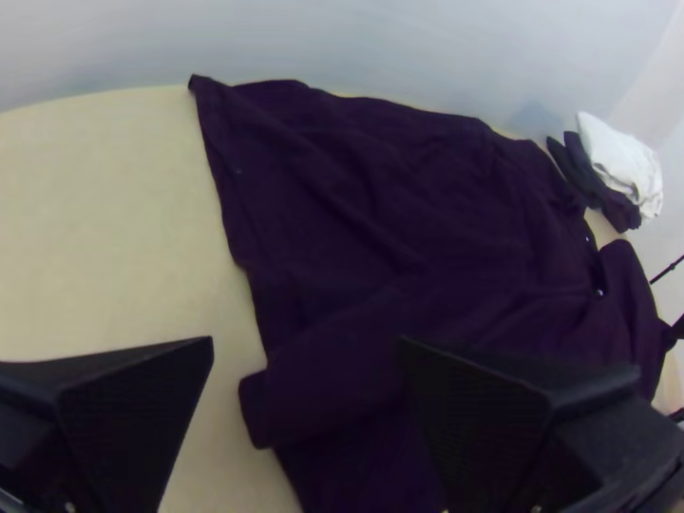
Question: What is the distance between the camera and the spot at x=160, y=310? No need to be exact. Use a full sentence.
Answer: Along the camera's viewing axis, the spot at x=160, y=310 is 17 cm out.

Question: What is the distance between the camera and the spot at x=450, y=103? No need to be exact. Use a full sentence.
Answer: Along the camera's viewing axis, the spot at x=450, y=103 is 61 cm out.

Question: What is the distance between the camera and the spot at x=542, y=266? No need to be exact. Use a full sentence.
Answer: Along the camera's viewing axis, the spot at x=542, y=266 is 30 cm out.

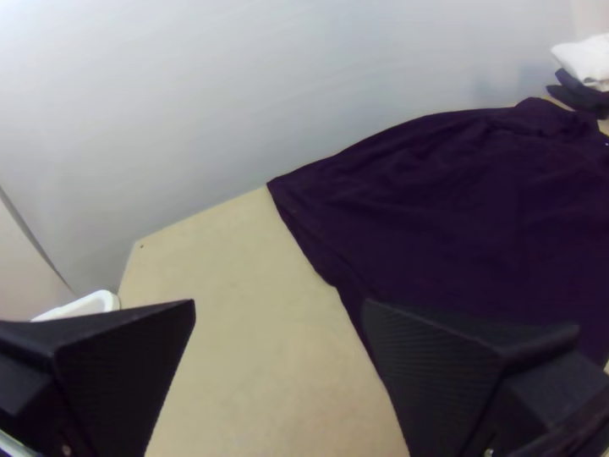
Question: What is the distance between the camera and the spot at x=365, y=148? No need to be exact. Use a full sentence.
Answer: Along the camera's viewing axis, the spot at x=365, y=148 is 42 cm out.

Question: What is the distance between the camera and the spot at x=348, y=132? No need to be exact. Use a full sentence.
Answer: Along the camera's viewing axis, the spot at x=348, y=132 is 57 cm out.

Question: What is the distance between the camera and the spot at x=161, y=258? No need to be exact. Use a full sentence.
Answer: Along the camera's viewing axis, the spot at x=161, y=258 is 38 cm out.

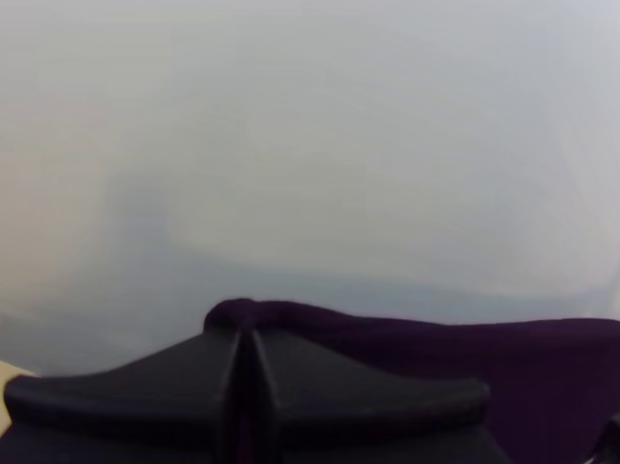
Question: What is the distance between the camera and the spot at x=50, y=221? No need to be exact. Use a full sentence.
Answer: Along the camera's viewing axis, the spot at x=50, y=221 is 29 cm out.

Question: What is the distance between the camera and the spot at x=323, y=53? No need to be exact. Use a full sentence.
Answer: Along the camera's viewing axis, the spot at x=323, y=53 is 26 cm out.

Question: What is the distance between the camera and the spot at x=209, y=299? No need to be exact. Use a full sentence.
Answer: Along the camera's viewing axis, the spot at x=209, y=299 is 36 cm out.

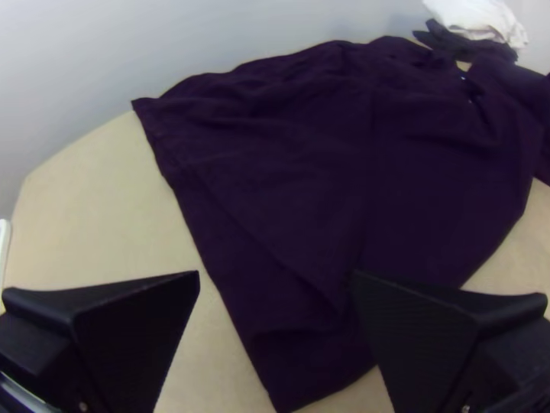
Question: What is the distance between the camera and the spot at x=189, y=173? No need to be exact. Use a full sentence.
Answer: Along the camera's viewing axis, the spot at x=189, y=173 is 25 cm out.

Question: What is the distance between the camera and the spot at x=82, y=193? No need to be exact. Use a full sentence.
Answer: Along the camera's viewing axis, the spot at x=82, y=193 is 27 cm out.

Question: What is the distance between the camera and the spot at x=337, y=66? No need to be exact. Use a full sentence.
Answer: Along the camera's viewing axis, the spot at x=337, y=66 is 36 cm out.

